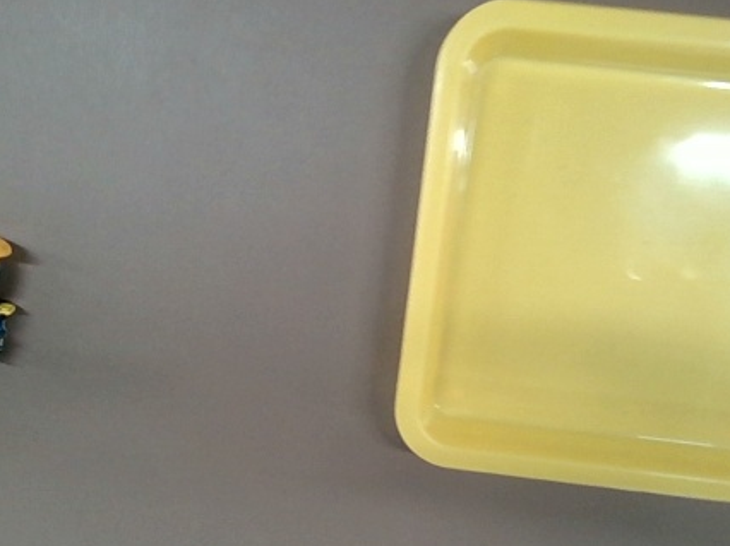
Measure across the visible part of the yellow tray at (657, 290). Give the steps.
Physical size ~ 27.0 cm
Edge pixels: (646, 490), (692, 18)
Size in the image = sqrt((692 - 646)**2 + (490 - 18)**2) = 474 px
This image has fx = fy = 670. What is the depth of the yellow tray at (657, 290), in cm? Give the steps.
Distance = focal length * physical size / size in the image = 670 * 27.0 / 474 = 38.2 cm
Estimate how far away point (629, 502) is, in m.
0.435
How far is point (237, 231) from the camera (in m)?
0.411
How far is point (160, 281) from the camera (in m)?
0.422
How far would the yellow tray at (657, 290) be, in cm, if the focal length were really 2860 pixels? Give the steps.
Distance = focal length * physical size / size in the image = 2860 * 27.0 / 474 = 162.9 cm
